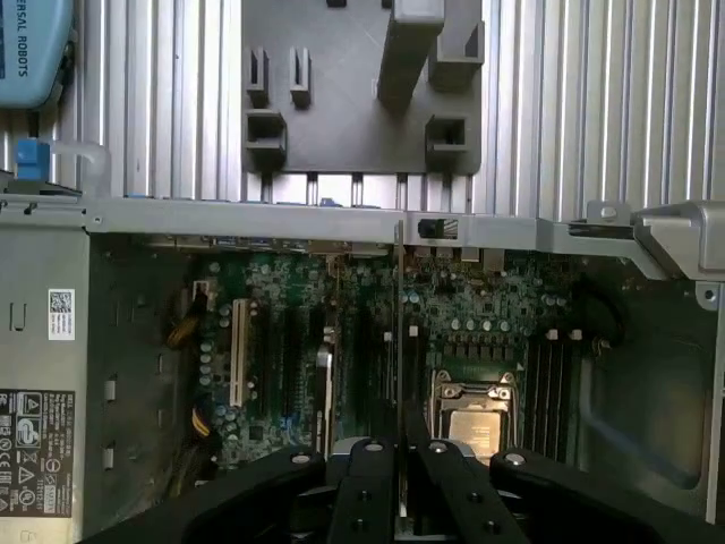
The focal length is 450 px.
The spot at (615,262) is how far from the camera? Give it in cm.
About 33 cm
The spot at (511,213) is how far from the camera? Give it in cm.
About 40 cm
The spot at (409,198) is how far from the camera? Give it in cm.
About 39 cm
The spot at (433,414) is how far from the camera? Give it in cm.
About 37 cm
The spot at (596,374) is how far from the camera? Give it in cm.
About 36 cm
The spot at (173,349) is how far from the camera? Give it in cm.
About 32 cm
